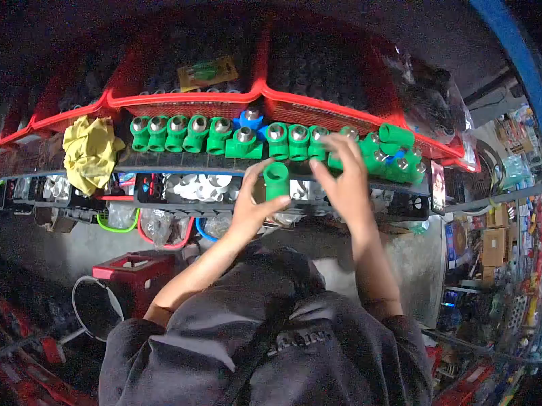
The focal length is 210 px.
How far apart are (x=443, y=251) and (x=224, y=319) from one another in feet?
7.874

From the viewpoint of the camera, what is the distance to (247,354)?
0.154 m

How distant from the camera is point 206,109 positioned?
330 mm

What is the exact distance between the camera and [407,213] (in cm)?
86.0

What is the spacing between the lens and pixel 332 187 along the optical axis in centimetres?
26.7

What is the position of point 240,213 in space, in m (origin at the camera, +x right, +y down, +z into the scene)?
(-0.044, 0.015, 0.298)

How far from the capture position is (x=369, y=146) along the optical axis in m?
0.381

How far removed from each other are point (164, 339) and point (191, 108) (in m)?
0.345

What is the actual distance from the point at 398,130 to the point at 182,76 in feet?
1.342

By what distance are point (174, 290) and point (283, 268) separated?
0.197 meters

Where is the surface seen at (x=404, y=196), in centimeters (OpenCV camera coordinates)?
(59.6, -3.3, 79.5)

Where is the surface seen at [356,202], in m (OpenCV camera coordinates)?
(0.116, -0.002, 0.265)

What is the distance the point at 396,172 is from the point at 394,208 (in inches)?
21.86

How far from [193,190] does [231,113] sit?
0.325 metres

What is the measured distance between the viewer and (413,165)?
38.5 cm

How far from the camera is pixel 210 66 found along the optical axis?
332 millimetres

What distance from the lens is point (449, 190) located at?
1.555ft

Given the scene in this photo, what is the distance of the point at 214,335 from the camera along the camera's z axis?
0.165 metres
